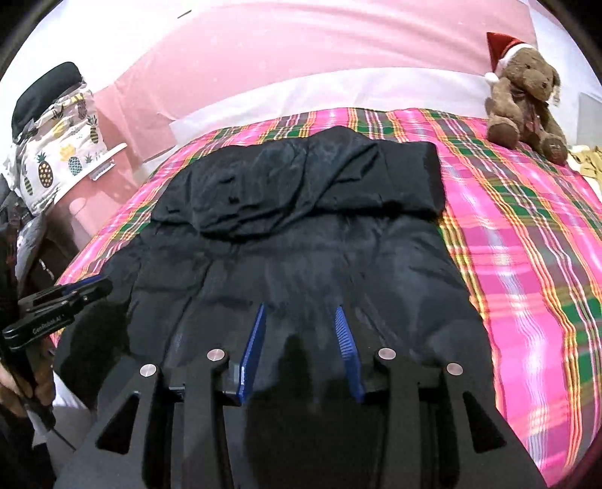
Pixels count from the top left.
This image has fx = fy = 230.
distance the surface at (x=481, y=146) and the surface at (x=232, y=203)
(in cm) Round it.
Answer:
61
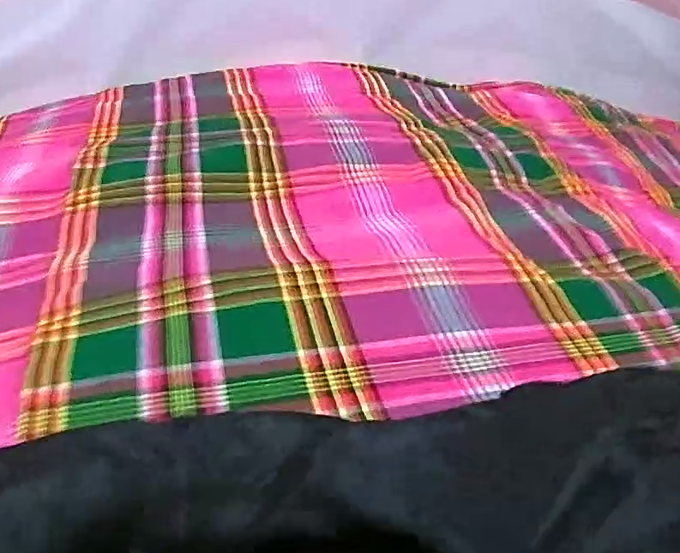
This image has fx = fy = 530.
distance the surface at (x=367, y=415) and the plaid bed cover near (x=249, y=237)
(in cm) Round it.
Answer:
15
